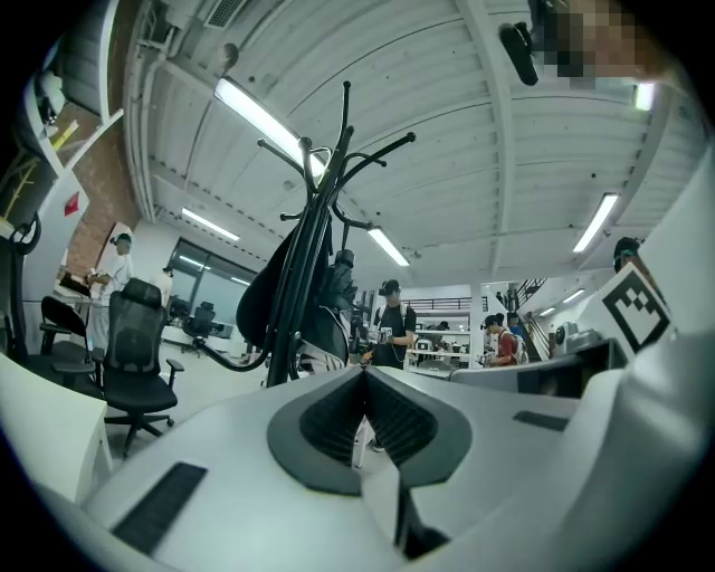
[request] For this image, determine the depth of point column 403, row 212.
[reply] 2.27m
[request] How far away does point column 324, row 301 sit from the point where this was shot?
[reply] 0.30m
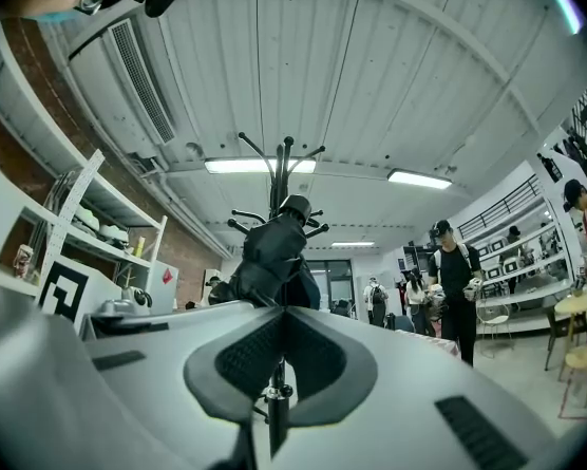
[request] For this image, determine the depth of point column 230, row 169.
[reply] 1.57m
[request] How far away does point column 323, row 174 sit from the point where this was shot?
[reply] 1.86m
